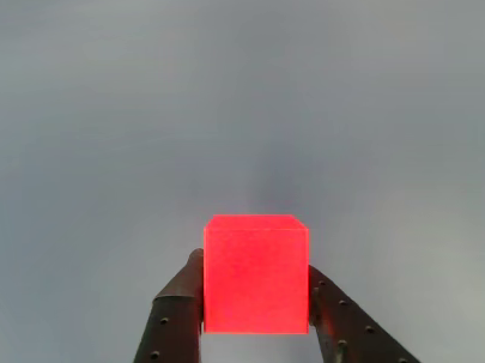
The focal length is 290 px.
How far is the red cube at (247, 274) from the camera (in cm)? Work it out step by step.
Actual size ≈ 3.8 cm
Endpoints: (202, 274), (308, 274)
Size in pixels = 308 - 202 = 106 px
Depth = focal length * actual size / size in pixels = 290 * 3.8 / 106 = 10.4 cm
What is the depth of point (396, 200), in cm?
19.1
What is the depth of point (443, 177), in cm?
19.0
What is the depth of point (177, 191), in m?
0.194
